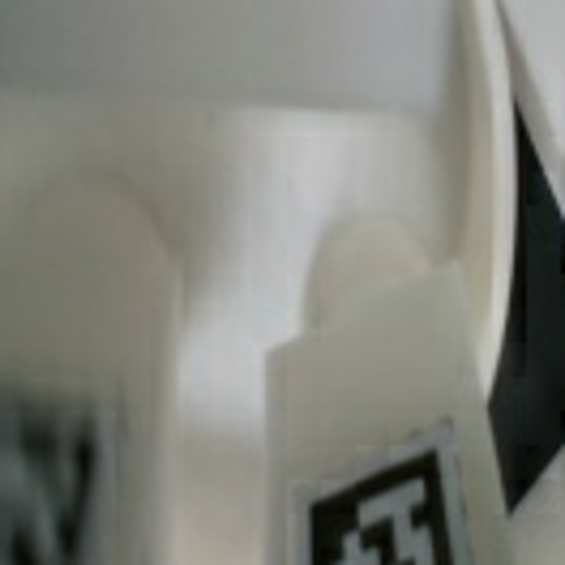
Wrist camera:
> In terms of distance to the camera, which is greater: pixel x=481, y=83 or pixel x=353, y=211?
pixel x=353, y=211
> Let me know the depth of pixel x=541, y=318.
16.0 cm
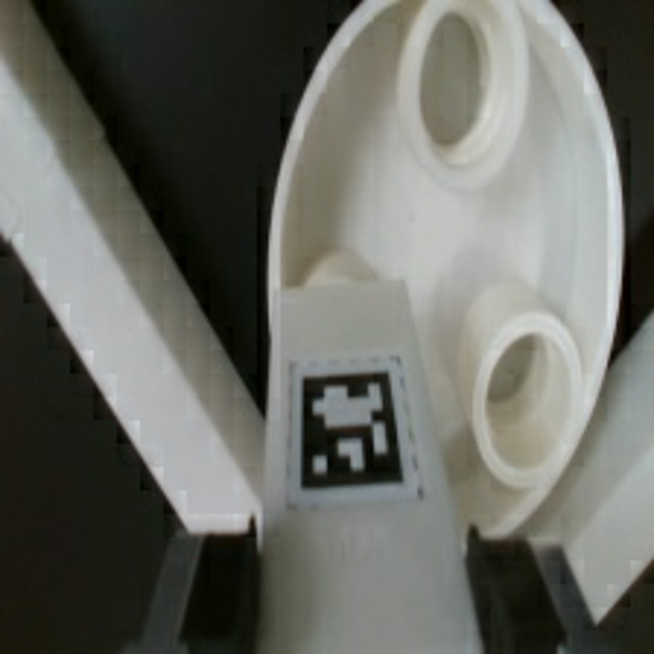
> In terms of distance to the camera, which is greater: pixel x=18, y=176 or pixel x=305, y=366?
pixel x=18, y=176
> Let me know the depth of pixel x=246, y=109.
15.3 cm
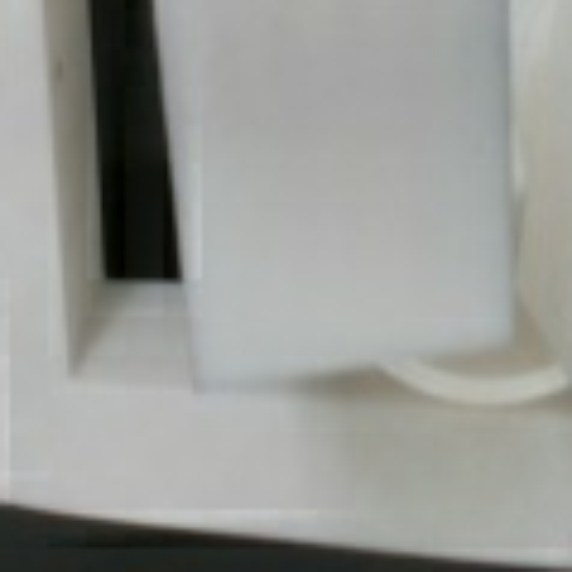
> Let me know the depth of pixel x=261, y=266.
8.1 cm
